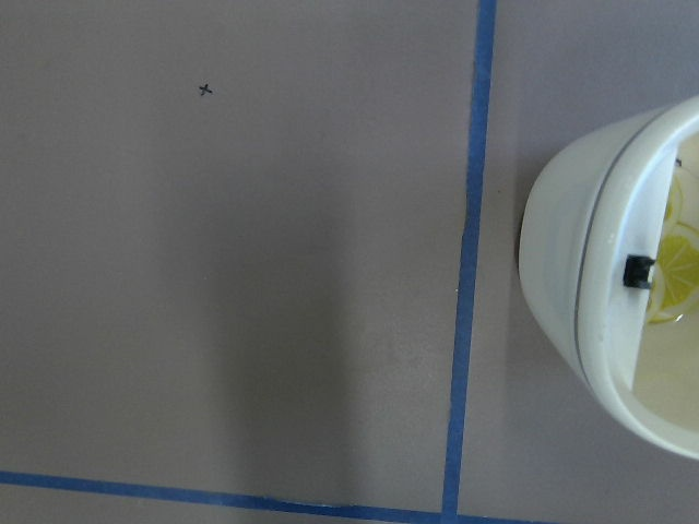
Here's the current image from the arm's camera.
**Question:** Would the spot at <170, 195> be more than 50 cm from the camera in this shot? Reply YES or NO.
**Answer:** NO.

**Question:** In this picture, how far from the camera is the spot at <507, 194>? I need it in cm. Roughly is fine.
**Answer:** 31 cm.

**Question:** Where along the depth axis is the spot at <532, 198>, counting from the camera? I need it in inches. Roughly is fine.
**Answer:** 11 in.

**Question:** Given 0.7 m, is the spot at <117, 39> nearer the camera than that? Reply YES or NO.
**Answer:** YES.

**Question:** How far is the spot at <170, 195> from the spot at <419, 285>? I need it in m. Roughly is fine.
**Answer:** 0.17 m.

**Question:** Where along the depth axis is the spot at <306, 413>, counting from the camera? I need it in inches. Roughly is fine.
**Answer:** 13 in.

